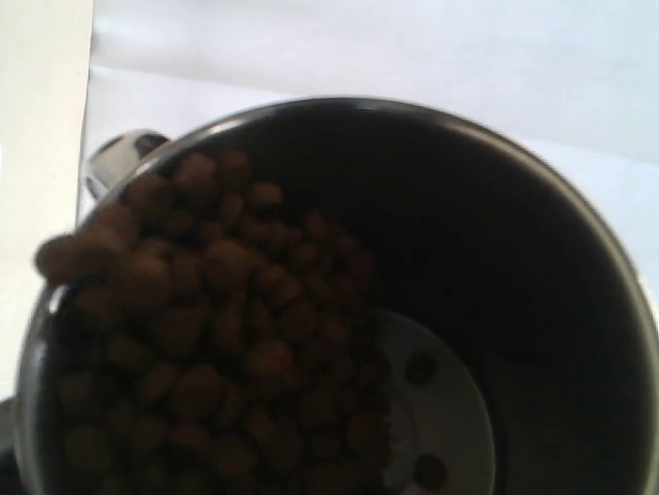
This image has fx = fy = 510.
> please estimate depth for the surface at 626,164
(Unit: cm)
That's 53.0 cm.
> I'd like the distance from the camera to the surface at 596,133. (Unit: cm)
It's roughly 52.8 cm from the lens.
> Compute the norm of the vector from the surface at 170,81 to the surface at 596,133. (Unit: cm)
It comes to 45.2 cm.
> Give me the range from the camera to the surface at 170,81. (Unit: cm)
Estimated at 55.2 cm.
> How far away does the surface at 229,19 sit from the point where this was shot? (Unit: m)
The surface at 229,19 sits about 0.547 m away.
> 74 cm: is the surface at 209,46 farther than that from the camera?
no
